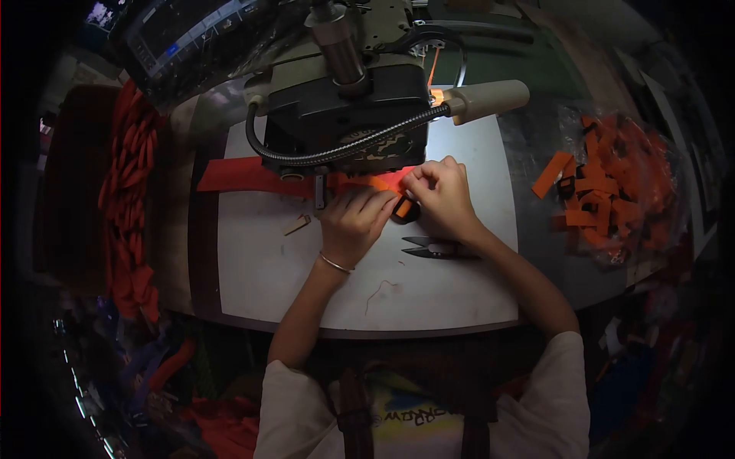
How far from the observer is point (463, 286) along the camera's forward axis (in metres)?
0.31

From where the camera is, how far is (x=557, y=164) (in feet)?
1.00

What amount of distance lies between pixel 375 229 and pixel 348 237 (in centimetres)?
4.0

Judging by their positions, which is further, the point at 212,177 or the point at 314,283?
the point at 212,177

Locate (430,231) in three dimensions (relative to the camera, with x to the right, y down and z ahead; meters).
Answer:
(0.076, 0.000, 0.329)

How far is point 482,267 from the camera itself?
30.9 cm

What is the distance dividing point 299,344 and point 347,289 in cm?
11.4

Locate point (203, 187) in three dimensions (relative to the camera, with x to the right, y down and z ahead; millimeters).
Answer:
(-375, -95, 404)

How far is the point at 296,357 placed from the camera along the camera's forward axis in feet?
1.01

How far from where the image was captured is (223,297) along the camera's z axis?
0.38 meters

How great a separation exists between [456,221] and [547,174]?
0.21 metres

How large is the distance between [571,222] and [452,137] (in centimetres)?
24.1

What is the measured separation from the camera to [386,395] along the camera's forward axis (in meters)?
0.26

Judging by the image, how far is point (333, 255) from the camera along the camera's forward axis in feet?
0.96

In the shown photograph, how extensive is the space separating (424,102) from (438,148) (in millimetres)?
240

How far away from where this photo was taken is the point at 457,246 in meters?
0.32

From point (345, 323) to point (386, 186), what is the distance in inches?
8.48

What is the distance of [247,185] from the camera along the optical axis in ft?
1.28

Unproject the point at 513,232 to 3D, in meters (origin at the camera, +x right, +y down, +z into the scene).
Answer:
(0.207, 0.002, 0.315)
